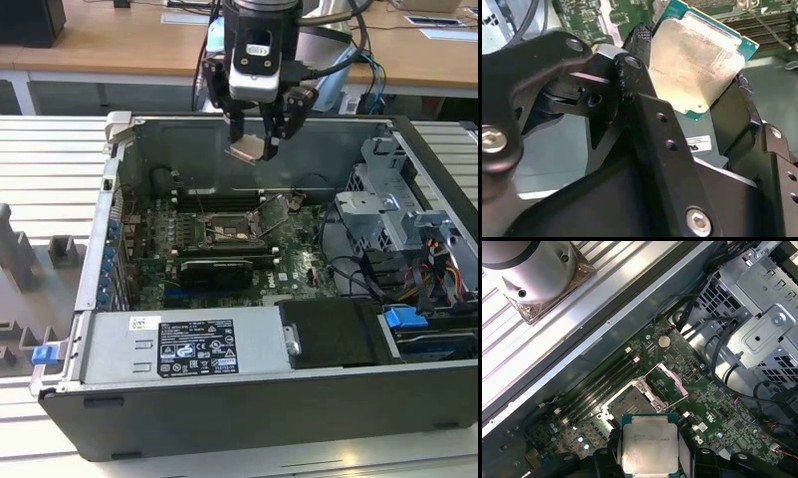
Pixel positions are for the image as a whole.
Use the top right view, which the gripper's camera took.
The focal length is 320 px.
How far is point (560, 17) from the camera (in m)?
0.314
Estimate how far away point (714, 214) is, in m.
0.065
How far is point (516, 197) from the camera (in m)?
0.063
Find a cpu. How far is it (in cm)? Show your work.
Location: (696, 66)
Endpoints: (651, 40), (730, 84)
Span in pixels = sqrt((730 - 651)**2 + (84 - 40)**2) = 90 px
Real span ~ 4.1 cm
Distance from the camera = focal length * real span / span in pixels = 320 * 4.1 / 90 = 14.6 cm
